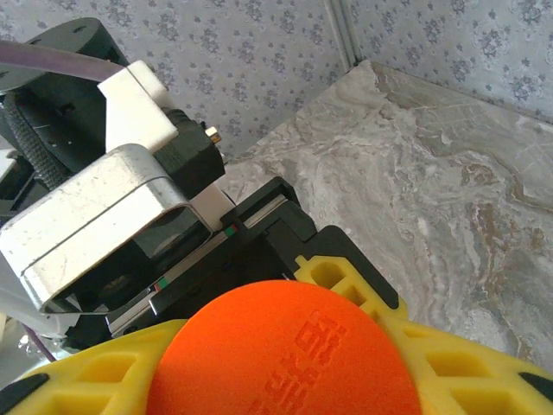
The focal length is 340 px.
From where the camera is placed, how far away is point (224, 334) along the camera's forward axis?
0.066 m

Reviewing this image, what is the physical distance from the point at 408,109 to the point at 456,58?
4.59 inches

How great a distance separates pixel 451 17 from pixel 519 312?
1.551ft

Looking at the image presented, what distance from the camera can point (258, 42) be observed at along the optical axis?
749 millimetres

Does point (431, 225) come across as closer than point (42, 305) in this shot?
No

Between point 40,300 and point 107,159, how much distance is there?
35 millimetres

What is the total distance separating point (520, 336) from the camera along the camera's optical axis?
37.6cm

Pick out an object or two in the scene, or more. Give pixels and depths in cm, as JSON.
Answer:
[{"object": "round cap", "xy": [284, 355], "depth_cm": 6.5}]

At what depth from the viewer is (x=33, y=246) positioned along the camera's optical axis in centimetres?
7.6

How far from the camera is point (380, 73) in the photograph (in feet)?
2.509

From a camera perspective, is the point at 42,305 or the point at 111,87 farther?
the point at 111,87

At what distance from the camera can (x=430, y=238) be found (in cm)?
48.8

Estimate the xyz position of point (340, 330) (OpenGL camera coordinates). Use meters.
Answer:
(0.013, -0.024, -0.067)

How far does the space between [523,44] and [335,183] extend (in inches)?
13.66

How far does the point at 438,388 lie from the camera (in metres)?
0.060

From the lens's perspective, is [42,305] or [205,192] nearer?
[42,305]

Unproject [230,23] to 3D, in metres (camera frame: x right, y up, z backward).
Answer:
(-0.099, 0.383, -0.698)

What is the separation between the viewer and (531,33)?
47.0 cm
